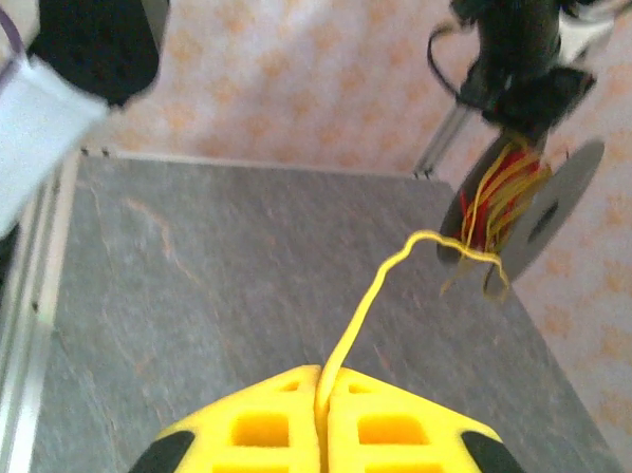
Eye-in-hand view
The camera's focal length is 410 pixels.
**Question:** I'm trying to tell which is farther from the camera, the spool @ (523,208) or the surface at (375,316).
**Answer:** The surface at (375,316).

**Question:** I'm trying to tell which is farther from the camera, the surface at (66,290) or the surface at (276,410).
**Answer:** The surface at (66,290).

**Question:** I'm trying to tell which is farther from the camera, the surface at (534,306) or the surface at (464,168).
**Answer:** The surface at (464,168).

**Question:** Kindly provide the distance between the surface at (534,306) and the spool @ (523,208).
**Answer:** Approx. 37.8 centimetres.

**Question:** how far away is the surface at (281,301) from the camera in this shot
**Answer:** Approx. 57.0 centimetres.

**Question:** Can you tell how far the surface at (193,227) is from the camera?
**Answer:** Approx. 60.7 centimetres.

